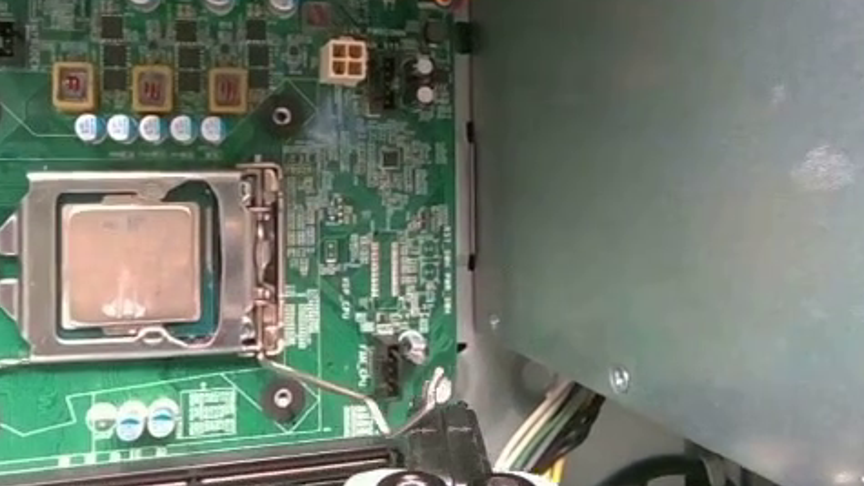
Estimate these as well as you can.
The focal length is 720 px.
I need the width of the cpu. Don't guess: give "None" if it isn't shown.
Looks like 3.3 centimeters.
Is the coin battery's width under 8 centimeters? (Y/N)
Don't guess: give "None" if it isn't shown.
None
